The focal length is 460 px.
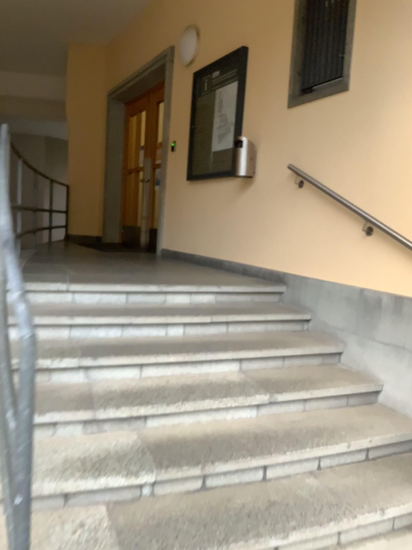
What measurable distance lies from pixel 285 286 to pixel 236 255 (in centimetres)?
81

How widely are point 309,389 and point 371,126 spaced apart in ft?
5.33

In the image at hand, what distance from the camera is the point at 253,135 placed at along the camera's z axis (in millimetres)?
3924

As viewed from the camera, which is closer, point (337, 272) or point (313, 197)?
point (337, 272)

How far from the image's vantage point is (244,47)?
409 cm

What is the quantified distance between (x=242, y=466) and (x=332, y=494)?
1.41ft

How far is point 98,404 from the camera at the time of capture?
2197 mm

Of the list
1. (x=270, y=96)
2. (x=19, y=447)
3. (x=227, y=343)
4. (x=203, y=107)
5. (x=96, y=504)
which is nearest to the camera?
(x=19, y=447)

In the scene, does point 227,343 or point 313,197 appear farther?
point 313,197

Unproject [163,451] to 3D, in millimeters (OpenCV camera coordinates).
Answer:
(-186, 803, 2031)

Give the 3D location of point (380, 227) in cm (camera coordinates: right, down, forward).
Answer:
(105, -25, 277)

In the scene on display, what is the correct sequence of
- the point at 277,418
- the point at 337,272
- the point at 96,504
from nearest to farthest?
the point at 96,504 < the point at 277,418 < the point at 337,272

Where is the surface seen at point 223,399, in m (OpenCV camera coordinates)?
(0.09, 0.68, 2.40)

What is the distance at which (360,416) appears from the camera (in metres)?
2.53

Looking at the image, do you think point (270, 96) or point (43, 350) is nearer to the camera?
point (43, 350)

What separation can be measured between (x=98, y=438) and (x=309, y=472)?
100cm

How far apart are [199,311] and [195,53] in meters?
3.09

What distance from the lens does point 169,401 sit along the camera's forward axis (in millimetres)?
2299

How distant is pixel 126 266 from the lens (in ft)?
12.9

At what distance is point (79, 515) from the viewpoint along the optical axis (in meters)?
1.77

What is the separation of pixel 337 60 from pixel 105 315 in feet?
7.51

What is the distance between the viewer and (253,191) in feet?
13.0

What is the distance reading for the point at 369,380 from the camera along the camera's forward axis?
275 centimetres
